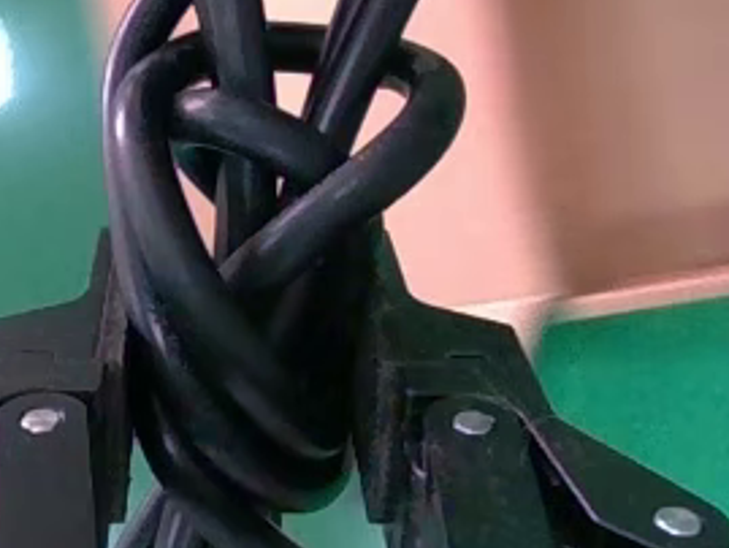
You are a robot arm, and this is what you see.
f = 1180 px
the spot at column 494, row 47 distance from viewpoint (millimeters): 424
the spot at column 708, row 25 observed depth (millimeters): 416
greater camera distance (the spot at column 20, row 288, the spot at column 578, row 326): spot at column 20, row 288
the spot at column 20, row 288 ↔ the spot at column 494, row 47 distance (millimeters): 275
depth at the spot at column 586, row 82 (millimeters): 435
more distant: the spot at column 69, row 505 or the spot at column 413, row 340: spot at column 413, row 340
